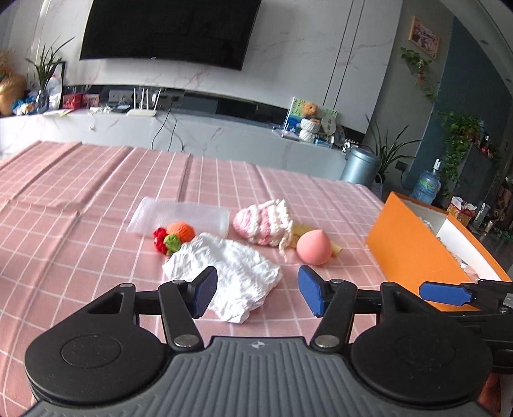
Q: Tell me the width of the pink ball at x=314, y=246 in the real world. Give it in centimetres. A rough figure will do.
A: About 5 centimetres.
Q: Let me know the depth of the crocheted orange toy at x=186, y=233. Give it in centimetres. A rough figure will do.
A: About 28 centimetres.
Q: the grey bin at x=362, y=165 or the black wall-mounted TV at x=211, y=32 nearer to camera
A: The black wall-mounted TV.
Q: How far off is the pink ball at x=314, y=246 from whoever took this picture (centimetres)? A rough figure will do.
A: About 33 centimetres.
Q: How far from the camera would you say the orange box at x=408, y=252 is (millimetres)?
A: About 320 millimetres.
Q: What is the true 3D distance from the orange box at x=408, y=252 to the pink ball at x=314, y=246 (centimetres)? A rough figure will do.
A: About 16 centimetres.
